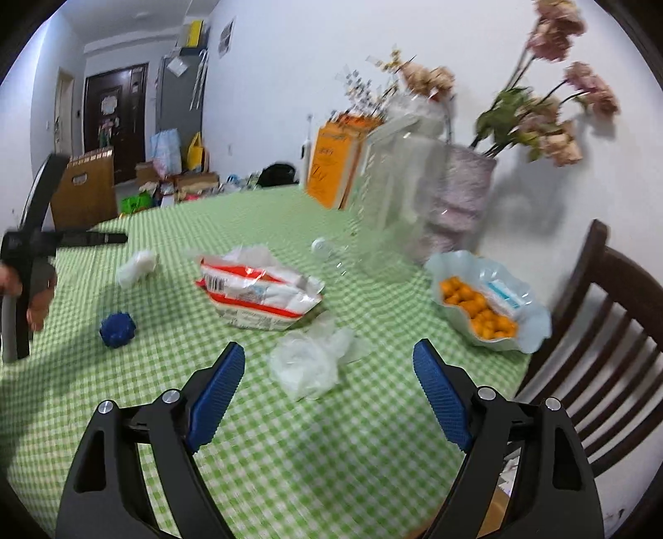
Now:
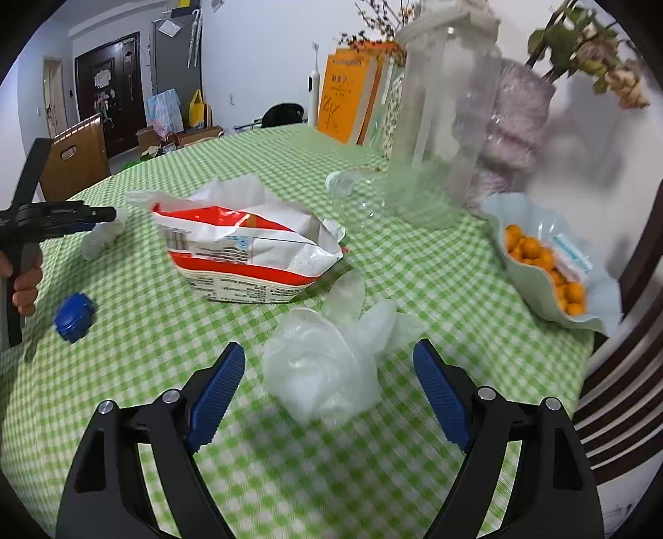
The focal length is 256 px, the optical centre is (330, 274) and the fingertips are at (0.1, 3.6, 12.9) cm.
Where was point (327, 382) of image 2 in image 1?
[308, 372]
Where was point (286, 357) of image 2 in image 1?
[282, 358]
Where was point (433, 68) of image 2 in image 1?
[391, 163]
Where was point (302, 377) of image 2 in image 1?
[292, 369]
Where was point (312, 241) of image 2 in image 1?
[302, 291]
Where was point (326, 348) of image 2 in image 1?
[308, 352]
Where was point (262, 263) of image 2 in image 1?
[270, 303]
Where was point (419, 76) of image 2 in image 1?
[381, 169]
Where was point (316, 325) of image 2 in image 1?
[301, 340]
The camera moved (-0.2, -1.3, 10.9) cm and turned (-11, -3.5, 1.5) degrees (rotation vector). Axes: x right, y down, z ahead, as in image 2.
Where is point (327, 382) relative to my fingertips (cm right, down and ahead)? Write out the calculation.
In image 1: (308, 372)
Lens distortion: small
With the camera's turn undone = (308, 372) rotated by (11, 3.5, -1.5) degrees = (326, 319)
Disparity in y = 319 - 382 = -63 px
Pixels from centre = 319 - 274 = 45 px
Depth = (focal length × move down - pixels from centre × move ahead) / disparity = (256 × (-1.3) - 45 × 10.9) / (-63) = (-332.8 - 490.5) / (-63) = -823.3 / (-63) = 13.1 cm
Right of the camera ≈ -0.2 cm
Down from the camera ≈ 5.9 cm
Offset = (right, down, depth) - fingertips = (-0.2, 5.9, 13.1) - (0.1, 3.6, 12.9) = (-0.3, 2.3, 0.2) cm
Between the fingers? no
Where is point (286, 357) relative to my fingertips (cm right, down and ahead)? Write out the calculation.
In image 1: (282, 358)
Lens distortion: small
With the camera's turn undone = (282, 358) rotated by (11, 3.5, -1.5) degrees = (301, 307)
Disparity in y = 307 - 357 = -50 px
Pixels from centre = 307 - 274 = 33 px
Depth = (focal length × move down - pixels from centre × move ahead) / disparity = (256 × (-1.3) - 33 × 10.9) / (-50) = (-332.8 - 359.7) / (-50) = -692.5 / (-50) = 13.8 cm
Right of the camera ≈ -2.5 cm
Down from the camera ≈ 4.7 cm
Offset = (right, down, depth) - fingertips = (-2.5, 4.7, 13.8) - (0.1, 3.6, 12.9) = (-2.6, 1.1, 0.9) cm
Between the fingers? maybe
